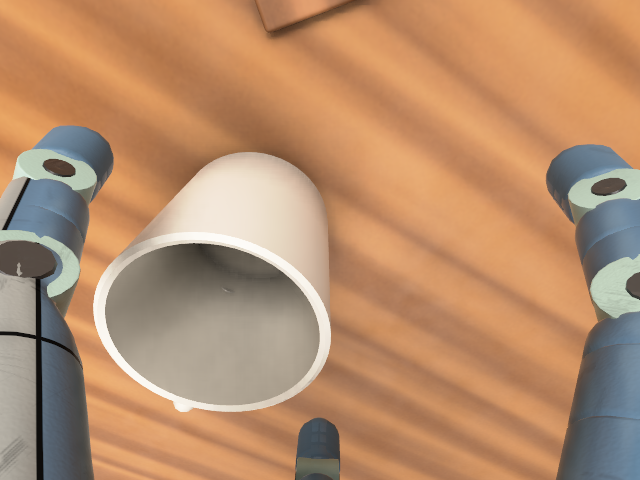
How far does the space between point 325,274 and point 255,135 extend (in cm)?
9.0

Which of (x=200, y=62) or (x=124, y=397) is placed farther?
(x=124, y=397)

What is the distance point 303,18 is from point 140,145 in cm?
10.5

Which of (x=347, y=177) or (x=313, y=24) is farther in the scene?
(x=347, y=177)

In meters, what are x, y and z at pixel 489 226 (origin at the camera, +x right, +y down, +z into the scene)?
(0.097, -0.008, 0.225)

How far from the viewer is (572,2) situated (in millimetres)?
170

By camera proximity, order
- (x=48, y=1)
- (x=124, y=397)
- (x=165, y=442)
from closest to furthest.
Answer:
(x=48, y=1) < (x=124, y=397) < (x=165, y=442)

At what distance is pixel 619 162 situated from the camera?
96 mm

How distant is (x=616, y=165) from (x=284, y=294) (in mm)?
162

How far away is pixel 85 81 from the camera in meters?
0.19

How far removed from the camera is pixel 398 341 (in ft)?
0.89

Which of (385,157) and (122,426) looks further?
(122,426)

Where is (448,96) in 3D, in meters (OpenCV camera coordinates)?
(0.063, -0.070, 0.191)

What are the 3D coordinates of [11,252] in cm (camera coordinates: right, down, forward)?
(-5.3, 0.2, 6.7)

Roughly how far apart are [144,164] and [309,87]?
9.8 centimetres

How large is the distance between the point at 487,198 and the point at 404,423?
0.646 ft

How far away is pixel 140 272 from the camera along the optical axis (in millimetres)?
165

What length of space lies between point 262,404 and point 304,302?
5.3cm

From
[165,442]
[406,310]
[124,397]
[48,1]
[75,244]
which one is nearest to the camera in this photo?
[75,244]

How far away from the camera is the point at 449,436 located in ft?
1.05

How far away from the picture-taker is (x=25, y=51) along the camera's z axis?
0.609 feet

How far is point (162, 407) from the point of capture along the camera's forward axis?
1.021ft

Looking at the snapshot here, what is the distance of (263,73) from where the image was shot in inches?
7.39
